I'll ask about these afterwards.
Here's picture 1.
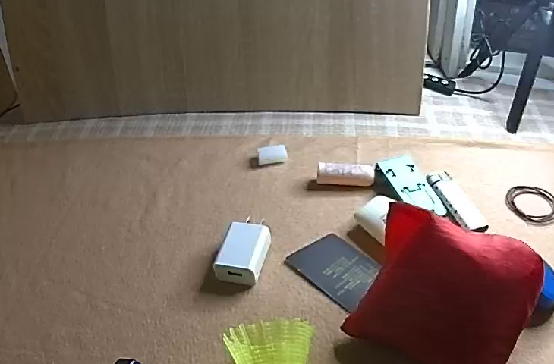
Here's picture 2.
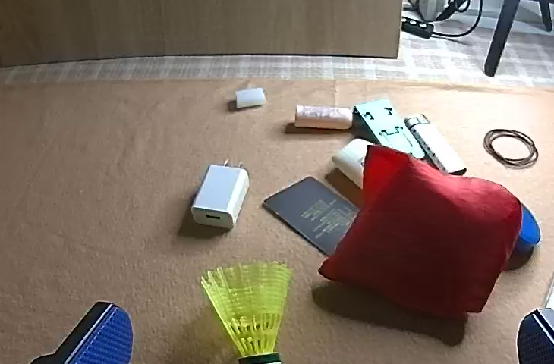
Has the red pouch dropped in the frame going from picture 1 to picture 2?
no
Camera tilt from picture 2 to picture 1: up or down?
up
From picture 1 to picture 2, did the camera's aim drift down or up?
down
